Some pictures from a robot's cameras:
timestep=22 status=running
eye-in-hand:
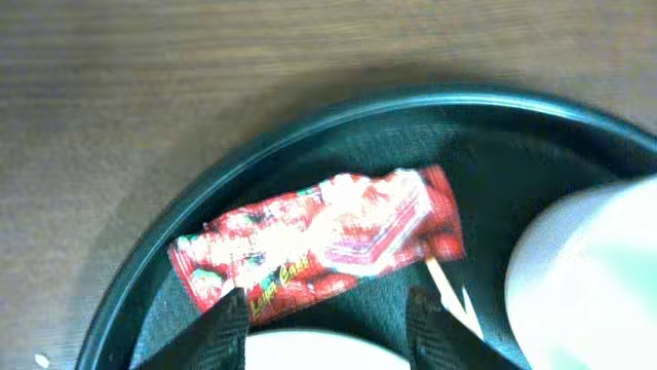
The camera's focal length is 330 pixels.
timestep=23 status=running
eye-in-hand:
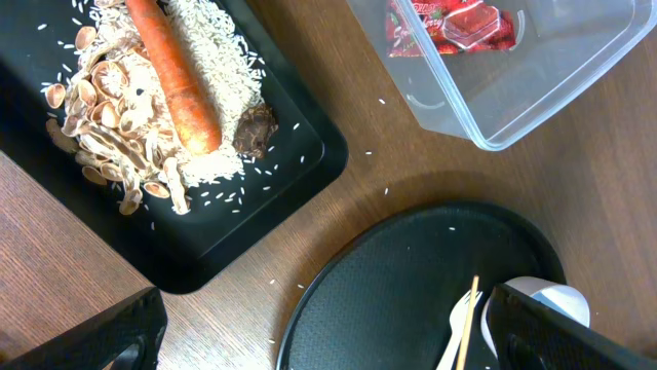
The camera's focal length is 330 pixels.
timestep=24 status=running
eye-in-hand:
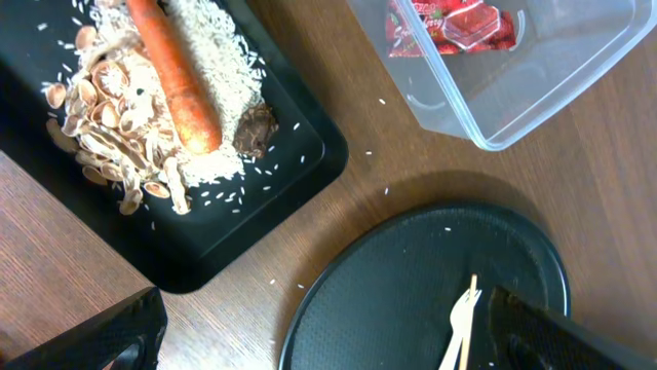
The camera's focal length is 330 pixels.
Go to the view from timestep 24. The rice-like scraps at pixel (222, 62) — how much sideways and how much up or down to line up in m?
left 0.08, then up 0.04
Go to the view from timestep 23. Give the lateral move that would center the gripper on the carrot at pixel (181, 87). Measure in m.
left 0.11
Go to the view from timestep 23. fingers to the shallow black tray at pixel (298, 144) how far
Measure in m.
0.22
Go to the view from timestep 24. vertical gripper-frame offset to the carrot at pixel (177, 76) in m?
up 0.04
